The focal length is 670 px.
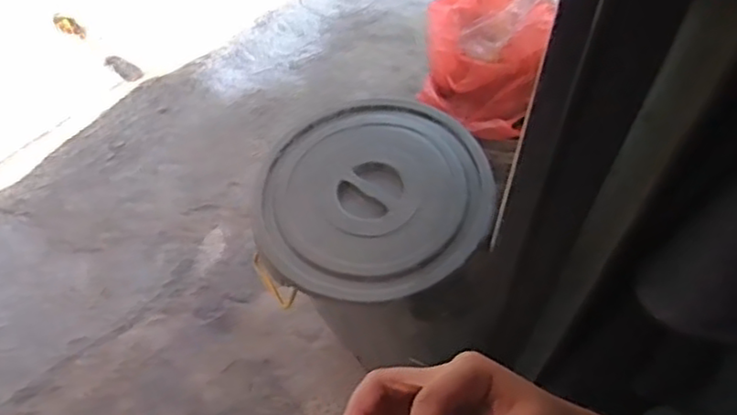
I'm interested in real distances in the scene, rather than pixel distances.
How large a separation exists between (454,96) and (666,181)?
65.1cm

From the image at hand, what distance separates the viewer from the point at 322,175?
1.126 metres

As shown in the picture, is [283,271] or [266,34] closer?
[283,271]

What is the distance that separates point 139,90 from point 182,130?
0.809ft

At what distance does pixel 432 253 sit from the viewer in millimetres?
1052

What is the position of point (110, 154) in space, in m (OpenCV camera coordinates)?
(-0.685, -0.139, 1.781)

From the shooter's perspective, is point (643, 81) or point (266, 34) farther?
point (266, 34)

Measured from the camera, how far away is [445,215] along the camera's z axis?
1.071 metres

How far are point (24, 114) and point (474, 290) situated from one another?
1.381m

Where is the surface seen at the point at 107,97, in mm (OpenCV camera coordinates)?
(-749, -316, 1926)

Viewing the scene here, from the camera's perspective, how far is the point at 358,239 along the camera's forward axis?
109.0 cm

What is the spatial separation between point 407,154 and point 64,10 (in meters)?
1.497

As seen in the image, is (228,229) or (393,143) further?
(228,229)

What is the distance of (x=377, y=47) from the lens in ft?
6.298

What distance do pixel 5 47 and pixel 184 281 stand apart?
105.6 cm

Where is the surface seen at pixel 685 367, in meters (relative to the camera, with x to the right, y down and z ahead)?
(0.385, 0.195, 0.815)

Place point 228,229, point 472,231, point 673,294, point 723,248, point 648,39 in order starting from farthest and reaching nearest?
point 228,229, point 472,231, point 673,294, point 723,248, point 648,39

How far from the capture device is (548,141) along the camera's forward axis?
1.853ft

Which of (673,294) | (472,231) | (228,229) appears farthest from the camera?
(228,229)

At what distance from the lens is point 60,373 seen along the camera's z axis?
4.640ft

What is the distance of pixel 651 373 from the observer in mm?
858

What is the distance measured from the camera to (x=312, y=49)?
6.310 feet

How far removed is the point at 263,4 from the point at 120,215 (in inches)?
33.81
